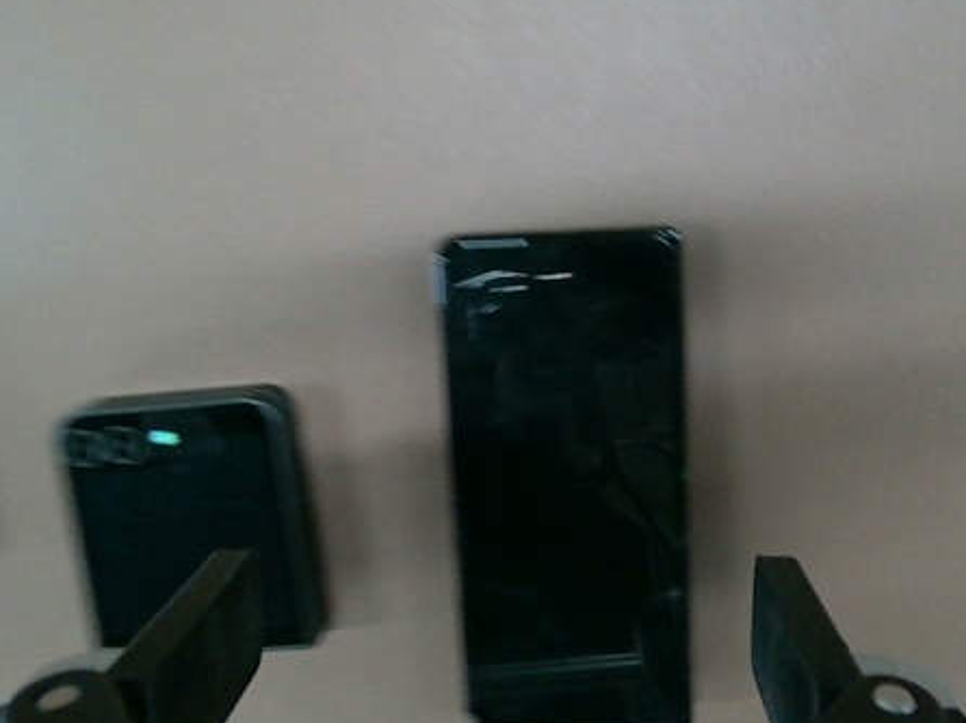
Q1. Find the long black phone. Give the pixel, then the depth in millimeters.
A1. column 566, row 475, 240 millimetres

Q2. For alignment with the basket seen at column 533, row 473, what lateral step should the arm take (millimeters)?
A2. I don't see the basket anywhere in the frame.

